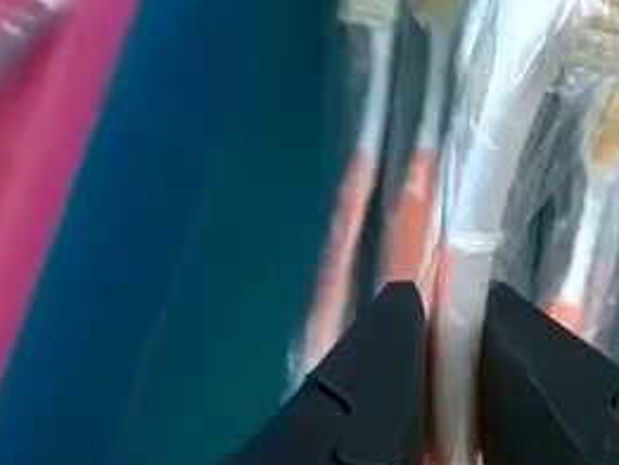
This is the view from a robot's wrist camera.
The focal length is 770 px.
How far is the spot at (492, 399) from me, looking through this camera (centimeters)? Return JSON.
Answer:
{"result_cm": 8.7}
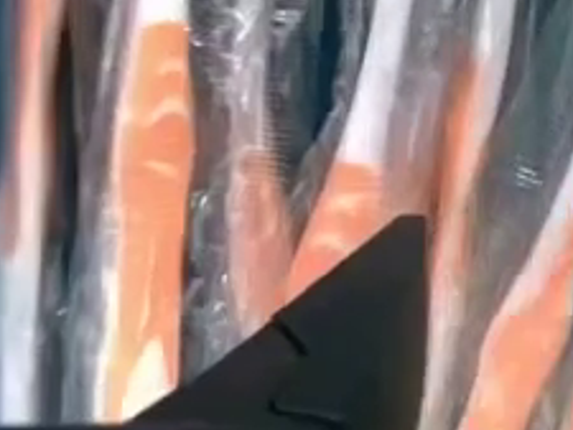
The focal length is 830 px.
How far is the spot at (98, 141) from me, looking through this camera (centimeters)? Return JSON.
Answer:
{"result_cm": 13.0}
